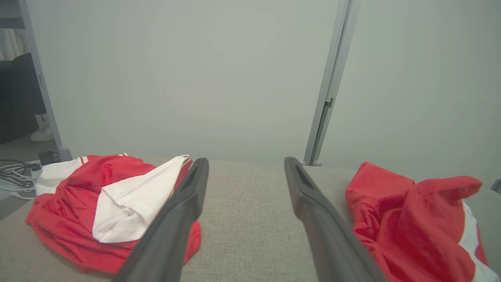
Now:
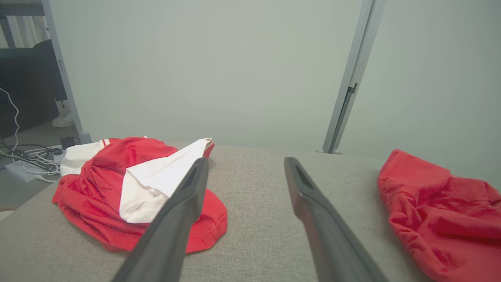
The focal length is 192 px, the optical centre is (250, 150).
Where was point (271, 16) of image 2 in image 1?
[250, 36]
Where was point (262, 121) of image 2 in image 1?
[244, 135]
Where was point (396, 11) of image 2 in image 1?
[365, 32]
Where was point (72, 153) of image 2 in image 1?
[48, 172]
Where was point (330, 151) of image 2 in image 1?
[311, 163]
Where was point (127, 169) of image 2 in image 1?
[103, 188]
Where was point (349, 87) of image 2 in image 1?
[325, 102]
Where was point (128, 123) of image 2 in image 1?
[109, 138]
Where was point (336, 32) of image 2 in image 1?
[311, 51]
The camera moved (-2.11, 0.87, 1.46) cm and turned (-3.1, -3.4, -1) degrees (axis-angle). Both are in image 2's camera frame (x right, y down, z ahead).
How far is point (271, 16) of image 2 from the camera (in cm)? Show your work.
In image 1: (250, 36)
Lens distortion: small
With the camera's turn undone = (250, 36) rotated by (3.1, 3.4, 1) degrees = (264, 21)
Disparity in x = 264 - 271 = -7 px, too small to triangulate
Depth ~ 55.8 cm
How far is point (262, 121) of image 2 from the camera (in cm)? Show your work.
In image 1: (244, 135)
Lens distortion: small
With the camera's turn undone = (244, 135) rotated by (3.1, 3.4, 1) degrees = (256, 124)
Disparity in x = 256 - 262 = -6 px, too small to triangulate
Depth ~ 70.0 cm
